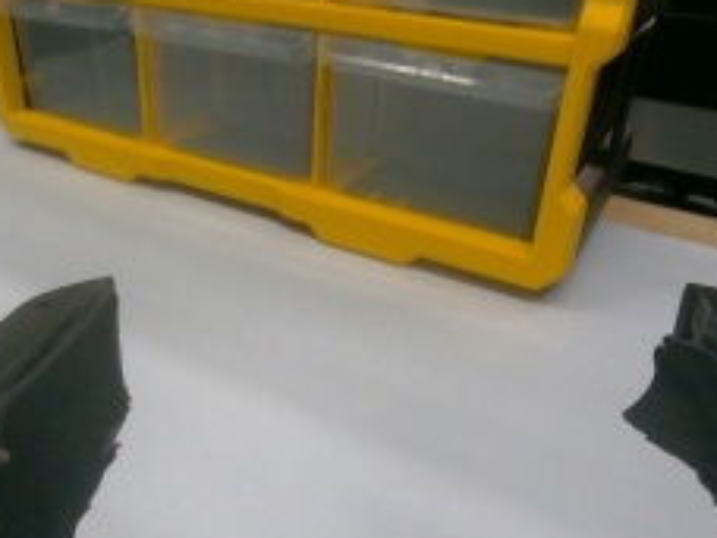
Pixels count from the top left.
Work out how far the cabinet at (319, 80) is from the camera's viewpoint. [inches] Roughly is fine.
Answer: Its depth is about 13 in.
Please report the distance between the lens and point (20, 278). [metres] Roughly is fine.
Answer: Estimated at 0.32 m.
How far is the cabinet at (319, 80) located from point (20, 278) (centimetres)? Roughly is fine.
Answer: Looks like 17 cm.
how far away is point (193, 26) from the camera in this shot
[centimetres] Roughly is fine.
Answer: About 36 cm.
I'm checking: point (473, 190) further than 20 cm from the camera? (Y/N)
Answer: Y
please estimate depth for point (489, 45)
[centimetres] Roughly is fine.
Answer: Somewhere near 29 cm.
